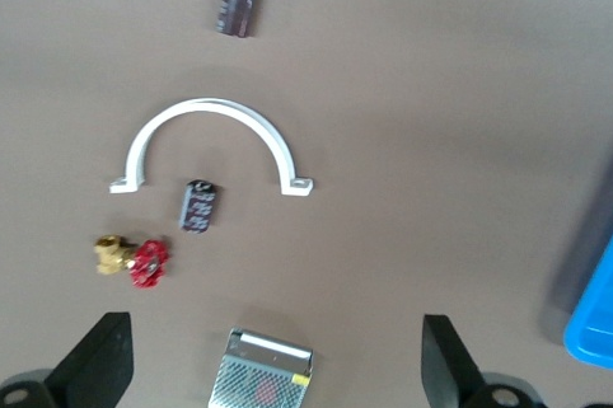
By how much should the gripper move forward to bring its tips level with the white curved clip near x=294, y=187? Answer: Approx. 12.3 in
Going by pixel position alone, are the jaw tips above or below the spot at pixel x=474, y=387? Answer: Above
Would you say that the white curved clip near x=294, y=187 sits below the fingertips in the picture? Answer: No
